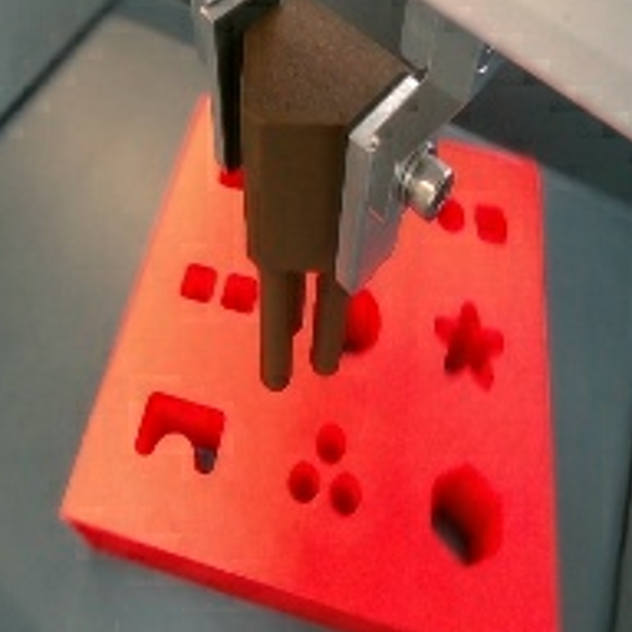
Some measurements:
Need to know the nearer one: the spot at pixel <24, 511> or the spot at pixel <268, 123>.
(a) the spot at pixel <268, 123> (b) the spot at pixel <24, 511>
a

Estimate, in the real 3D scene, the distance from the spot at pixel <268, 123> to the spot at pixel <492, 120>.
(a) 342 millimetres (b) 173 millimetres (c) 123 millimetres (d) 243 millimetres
a

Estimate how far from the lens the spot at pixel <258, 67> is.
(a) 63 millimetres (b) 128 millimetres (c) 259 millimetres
b

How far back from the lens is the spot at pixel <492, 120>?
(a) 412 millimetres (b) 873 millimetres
a

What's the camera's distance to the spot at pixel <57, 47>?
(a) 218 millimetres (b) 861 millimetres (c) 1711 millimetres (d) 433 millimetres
d

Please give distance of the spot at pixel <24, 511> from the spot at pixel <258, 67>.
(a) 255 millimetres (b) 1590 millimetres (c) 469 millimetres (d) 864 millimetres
a

